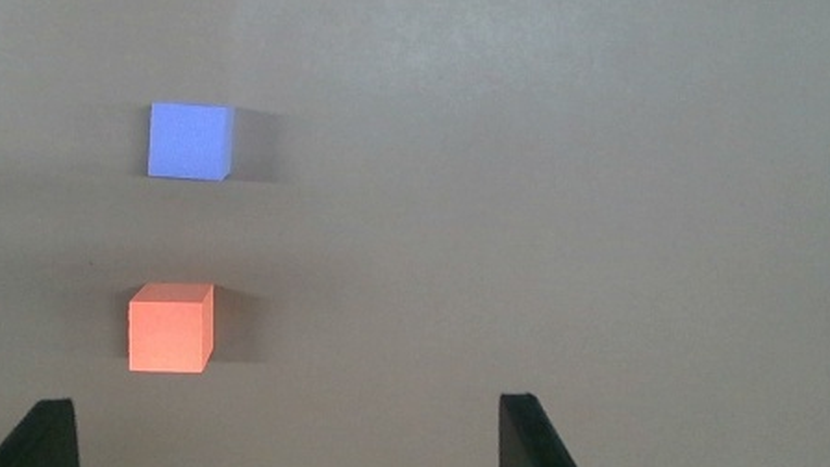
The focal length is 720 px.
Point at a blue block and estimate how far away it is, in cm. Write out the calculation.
Position in the image: (189, 134)
Edges: (151, 139), (232, 144)
Apparent span = √((232 - 151)² + (144 - 139)²) = 81 px
True span ≈ 6.6 cm
Depth = focal length × true span / apparent span = 720 × 6.6 / 81 = 58.7 cm
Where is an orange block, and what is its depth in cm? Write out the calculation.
Position in the image: (169, 312)
Edges: (171, 284), (171, 371)
Apparent span = 371 - 284 = 87 px
True span ≈ 7.4 cm
Depth = focal length × true span / apparent span = 720 × 7.4 / 87 = 61.2 cm
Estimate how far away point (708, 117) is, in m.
0.642
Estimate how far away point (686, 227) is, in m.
0.651
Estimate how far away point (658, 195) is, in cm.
64.9
